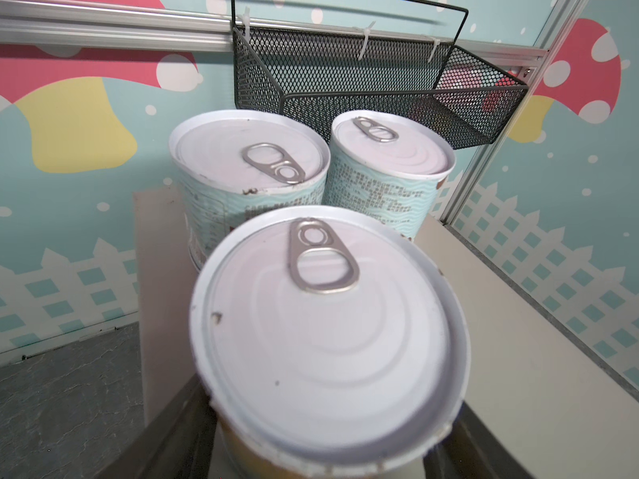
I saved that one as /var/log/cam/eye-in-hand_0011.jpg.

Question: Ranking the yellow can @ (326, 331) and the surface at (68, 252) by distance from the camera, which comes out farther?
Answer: The surface at (68, 252)

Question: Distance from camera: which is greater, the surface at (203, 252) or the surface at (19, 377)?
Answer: The surface at (19, 377)

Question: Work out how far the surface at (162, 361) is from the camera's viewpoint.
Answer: Approx. 4.5 inches

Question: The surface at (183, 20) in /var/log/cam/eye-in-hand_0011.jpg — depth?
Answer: Approx. 10.6 inches

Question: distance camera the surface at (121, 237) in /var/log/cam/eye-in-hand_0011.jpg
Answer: Approx. 16.2 inches

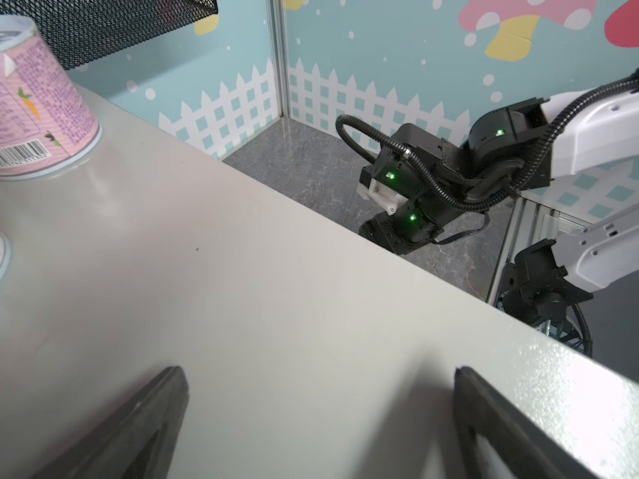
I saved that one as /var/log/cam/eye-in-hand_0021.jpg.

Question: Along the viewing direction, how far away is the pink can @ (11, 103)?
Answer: Approx. 5.6 inches

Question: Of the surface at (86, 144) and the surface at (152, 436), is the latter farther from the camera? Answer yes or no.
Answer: No

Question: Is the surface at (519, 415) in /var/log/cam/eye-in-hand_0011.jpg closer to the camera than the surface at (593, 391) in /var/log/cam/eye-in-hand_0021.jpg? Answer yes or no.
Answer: No

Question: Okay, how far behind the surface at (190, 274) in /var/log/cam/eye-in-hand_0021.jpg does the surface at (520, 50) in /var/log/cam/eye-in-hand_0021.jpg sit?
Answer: Approx. 14.2 inches

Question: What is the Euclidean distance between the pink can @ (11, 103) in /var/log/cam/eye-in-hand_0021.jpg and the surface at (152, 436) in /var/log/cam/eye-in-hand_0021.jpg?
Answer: Approx. 7.2 inches

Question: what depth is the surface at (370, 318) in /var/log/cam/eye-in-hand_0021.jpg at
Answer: Approx. 4.7 inches

